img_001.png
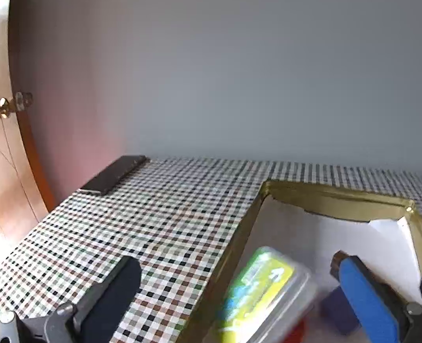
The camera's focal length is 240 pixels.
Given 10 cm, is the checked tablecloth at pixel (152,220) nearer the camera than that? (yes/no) no
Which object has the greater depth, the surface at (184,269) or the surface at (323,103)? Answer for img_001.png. surface at (323,103)
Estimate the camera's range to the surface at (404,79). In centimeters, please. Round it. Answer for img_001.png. 31
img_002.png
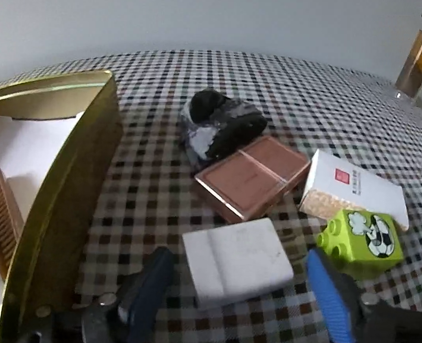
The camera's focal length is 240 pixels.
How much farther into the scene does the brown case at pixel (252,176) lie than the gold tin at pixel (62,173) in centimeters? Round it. 4
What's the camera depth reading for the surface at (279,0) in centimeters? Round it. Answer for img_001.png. 34
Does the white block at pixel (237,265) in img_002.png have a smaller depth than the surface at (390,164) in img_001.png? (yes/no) yes
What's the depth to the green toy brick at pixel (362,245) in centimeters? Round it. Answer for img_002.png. 10
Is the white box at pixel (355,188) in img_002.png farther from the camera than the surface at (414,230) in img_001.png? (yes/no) no
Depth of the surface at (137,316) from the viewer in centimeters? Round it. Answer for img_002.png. 6
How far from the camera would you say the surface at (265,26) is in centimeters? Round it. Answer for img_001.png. 37
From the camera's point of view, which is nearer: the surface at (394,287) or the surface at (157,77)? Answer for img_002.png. surface at (394,287)
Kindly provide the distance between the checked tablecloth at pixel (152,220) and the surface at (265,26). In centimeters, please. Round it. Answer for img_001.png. 37
